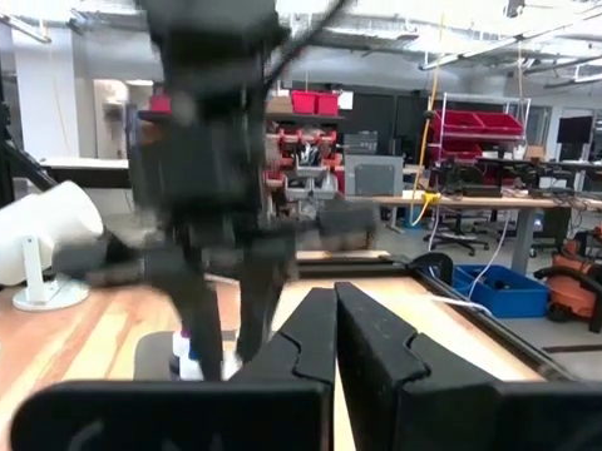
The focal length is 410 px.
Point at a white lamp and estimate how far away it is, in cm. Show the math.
Pixel: (11, 239)
Edges: (17, 202), (69, 306)
Size in the image = √((69 - 17)² + (306 - 202)²) = 116 px
True size ≈ 16.7 cm
Distance from the camera = focal length · true size / size in the image = 410 · 16.7 / 116 = 59.0 cm
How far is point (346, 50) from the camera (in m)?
4.644
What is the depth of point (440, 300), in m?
0.658
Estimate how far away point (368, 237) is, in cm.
22.3
